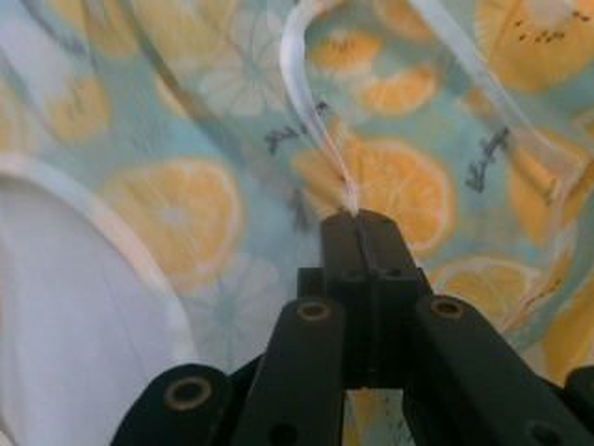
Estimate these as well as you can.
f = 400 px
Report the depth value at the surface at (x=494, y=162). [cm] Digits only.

13.1

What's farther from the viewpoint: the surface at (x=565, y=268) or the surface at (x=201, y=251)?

surface at (x=201, y=251)

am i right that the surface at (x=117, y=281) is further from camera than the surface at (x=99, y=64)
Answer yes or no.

No

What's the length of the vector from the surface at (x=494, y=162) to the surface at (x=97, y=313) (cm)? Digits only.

14.3

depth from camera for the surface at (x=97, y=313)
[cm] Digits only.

13.9

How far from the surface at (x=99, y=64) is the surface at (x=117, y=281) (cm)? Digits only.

10.3

